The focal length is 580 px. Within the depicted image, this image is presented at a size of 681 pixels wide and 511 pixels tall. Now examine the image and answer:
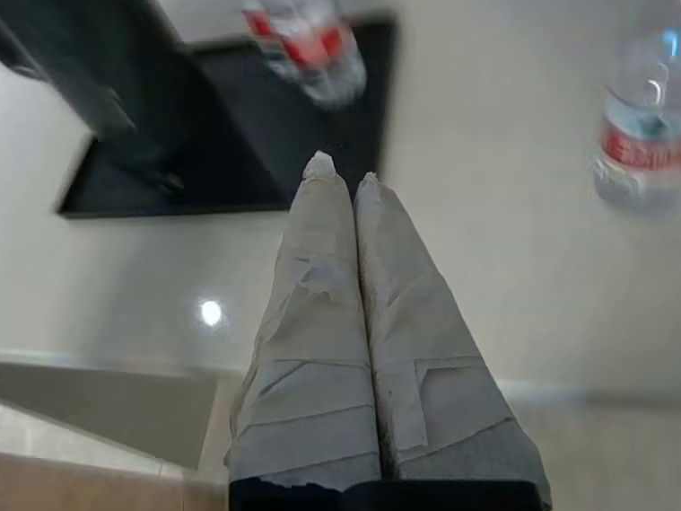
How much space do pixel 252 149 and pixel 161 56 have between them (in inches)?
4.96

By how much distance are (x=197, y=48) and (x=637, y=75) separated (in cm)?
52.3

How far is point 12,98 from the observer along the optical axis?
0.70 metres

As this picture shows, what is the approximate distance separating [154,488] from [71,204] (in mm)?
942

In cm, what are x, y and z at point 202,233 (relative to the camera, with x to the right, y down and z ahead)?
(-13.3, -2.0, 54.0)

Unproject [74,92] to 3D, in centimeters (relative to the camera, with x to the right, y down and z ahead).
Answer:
(-25.2, -15.3, 52.2)

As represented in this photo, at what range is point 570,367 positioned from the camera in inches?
15.94

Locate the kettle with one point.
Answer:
[74,47]

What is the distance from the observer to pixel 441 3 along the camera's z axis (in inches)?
23.91

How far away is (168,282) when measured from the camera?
0.52 meters

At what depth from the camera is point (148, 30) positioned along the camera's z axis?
0.52 meters

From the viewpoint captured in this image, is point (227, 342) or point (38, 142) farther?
point (38, 142)

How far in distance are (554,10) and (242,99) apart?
0.33 m

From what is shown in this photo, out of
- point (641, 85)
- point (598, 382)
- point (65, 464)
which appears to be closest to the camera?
point (641, 85)

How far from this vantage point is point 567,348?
0.41 metres

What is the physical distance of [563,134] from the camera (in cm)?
49.1

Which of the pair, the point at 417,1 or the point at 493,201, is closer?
the point at 493,201

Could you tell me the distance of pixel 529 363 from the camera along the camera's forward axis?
1.355 ft

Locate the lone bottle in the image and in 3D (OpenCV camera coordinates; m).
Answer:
[658,83], at (0.173, -0.095, 0.324)
